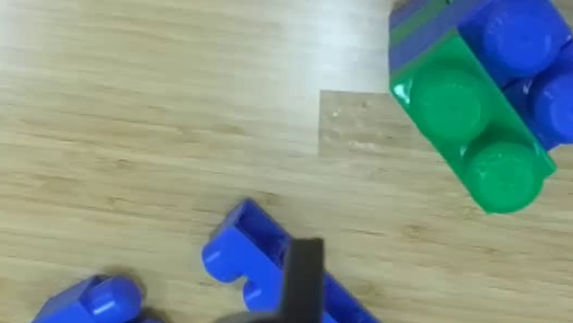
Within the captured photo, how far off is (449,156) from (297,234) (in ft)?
0.607

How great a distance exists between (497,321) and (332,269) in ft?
0.335

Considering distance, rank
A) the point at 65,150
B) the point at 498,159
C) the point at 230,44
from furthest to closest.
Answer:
the point at 65,150 > the point at 230,44 > the point at 498,159

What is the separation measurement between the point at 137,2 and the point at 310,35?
0.089m

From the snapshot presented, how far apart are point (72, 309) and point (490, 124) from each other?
0.278 meters

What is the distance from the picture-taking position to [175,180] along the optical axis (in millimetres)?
456

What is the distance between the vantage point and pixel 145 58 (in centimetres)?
43.1

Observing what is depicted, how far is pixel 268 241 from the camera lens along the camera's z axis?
436 mm

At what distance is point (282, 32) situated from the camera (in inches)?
16.42

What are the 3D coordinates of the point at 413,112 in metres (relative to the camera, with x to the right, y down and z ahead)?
(0.045, -0.017, 0.281)

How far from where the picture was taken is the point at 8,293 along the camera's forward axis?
498 mm

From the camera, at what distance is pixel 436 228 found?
44.7 centimetres

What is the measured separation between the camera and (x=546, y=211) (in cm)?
43.3

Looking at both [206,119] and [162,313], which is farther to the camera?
[162,313]

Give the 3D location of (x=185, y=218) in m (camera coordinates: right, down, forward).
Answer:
(-0.057, 0.033, 0.464)

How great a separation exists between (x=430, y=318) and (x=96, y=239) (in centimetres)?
20.1

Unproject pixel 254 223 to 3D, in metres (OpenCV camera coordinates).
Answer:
(-0.017, 0.034, 0.437)

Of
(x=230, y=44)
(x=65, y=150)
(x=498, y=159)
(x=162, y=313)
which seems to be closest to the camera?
(x=498, y=159)

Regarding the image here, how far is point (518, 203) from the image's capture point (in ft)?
0.907

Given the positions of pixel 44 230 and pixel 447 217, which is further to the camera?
pixel 44 230

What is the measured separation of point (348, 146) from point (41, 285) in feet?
0.674

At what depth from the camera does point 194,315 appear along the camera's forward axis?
490mm

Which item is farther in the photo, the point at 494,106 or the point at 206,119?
the point at 206,119
